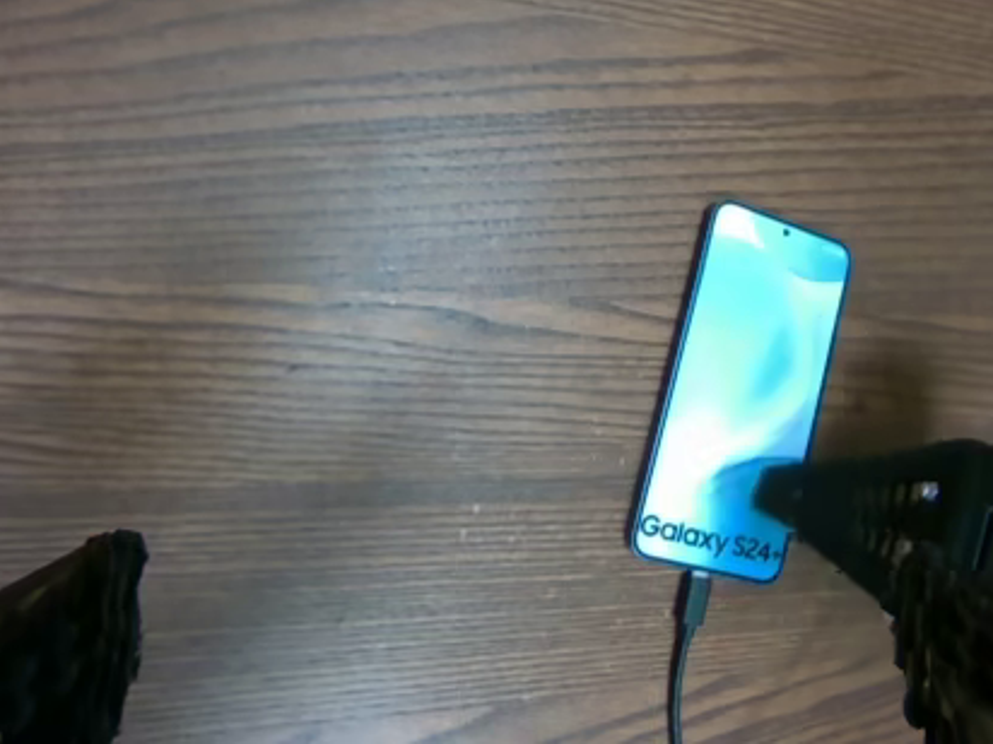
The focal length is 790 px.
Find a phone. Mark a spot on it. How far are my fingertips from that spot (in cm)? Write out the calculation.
Where the fingertips would meet: at (526, 589), depth ≈ 9.5 cm
Phone: at (770, 270), depth ≈ 34.6 cm
Ahead = object depth − fingertip depth = 34.6 − 9.5 = 25.1 cm
Right of the fingertips ≈ 10.5 cm
Down from the fingertips ≈ -5.2 cm
Distance = √(ahead² + right² + down²) = √(25.1² + 10.5² + (-5.2)²) = 27.7 cm
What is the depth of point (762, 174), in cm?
35.7
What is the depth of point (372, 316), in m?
0.300
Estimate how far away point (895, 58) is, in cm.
38.4
